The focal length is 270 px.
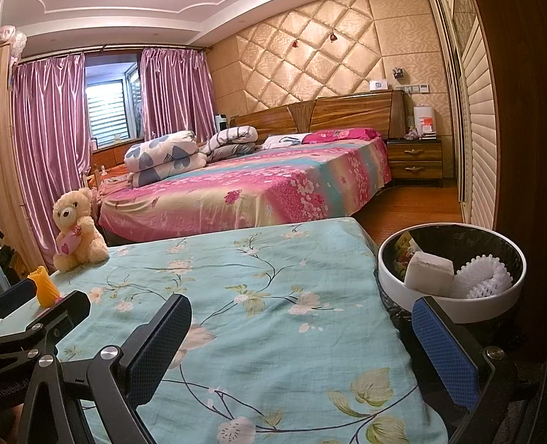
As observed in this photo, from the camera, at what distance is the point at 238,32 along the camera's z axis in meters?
2.60

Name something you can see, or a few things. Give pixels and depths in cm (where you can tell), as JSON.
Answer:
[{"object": "coloured wrapper", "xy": [404, 245], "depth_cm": 29.8}, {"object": "white block", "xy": [429, 272], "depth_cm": 20.0}, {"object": "trash bin", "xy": [484, 305], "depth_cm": 16.4}, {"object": "white foam net", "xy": [486, 278]}]

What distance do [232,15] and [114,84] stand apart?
64.25 inches

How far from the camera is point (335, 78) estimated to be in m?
2.21

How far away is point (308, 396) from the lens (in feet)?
0.54

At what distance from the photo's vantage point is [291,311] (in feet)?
0.88

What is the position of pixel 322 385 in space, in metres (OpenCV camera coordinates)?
(0.034, 0.124, 0.171)

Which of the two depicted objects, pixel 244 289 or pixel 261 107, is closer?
pixel 244 289

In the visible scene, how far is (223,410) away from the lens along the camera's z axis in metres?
0.16

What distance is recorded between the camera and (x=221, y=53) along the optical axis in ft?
9.31

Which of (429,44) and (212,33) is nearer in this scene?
(429,44)

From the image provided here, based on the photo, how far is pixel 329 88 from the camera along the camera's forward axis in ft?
7.50

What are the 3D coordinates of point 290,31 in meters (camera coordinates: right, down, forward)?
(0.123, -2.007, 2.276)

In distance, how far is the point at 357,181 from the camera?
136.6cm

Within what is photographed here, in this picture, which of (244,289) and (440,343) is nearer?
(440,343)

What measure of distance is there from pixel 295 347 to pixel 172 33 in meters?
3.28

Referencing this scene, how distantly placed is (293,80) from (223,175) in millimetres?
1857

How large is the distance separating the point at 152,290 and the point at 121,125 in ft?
10.34
